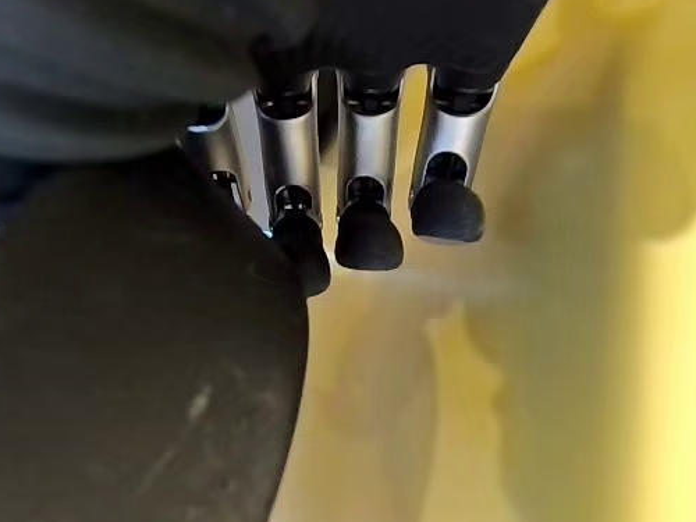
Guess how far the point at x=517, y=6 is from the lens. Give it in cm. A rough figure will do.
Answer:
Somewhere near 7 cm.
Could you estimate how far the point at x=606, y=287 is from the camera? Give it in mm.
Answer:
I'd estimate 145 mm.
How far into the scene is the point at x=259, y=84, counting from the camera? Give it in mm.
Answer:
Maybe 67 mm.
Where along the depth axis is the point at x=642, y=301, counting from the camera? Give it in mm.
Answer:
The point at x=642, y=301 sits about 139 mm away.
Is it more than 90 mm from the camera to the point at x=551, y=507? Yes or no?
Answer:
Yes
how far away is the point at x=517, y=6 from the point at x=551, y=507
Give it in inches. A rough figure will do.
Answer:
Estimated: 6 in.
